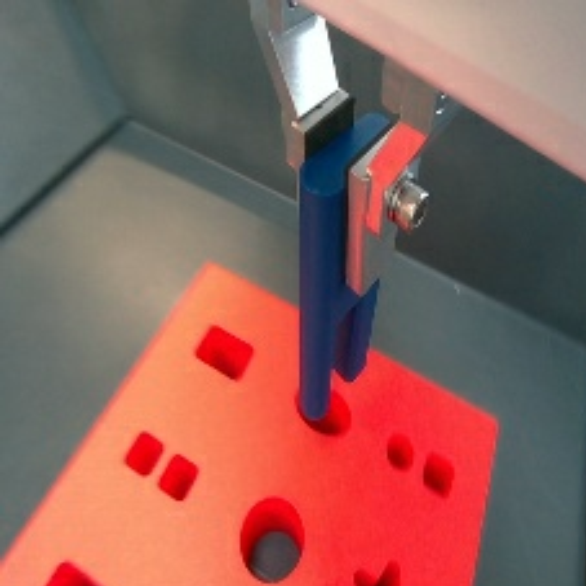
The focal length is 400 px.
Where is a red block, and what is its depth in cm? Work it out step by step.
Location: (163, 512)
Edge pixels: (70, 463), (491, 463)
Span in pixels = 491 - 70 = 421 px
Real span ≈ 25.6 cm
Depth = focal length · real span / span in pixels = 400 · 25.6 / 421 = 24.3 cm
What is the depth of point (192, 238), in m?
0.39
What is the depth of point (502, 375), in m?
0.35
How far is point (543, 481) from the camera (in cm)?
30.6
